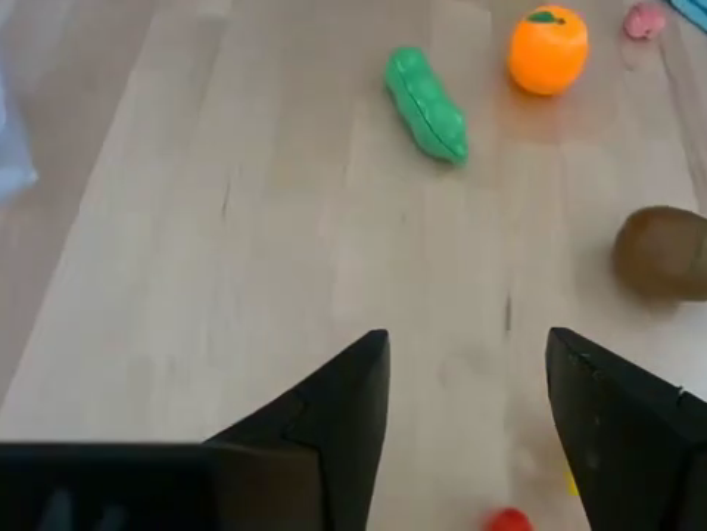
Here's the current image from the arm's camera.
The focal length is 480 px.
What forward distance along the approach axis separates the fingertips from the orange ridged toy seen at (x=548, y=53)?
23.5 centimeters forward.

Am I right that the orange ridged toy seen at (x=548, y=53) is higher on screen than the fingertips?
Yes.

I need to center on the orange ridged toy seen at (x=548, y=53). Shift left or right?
Pretty sure it's right.

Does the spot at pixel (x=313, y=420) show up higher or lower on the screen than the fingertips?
The spot at pixel (x=313, y=420) is lower in the image.

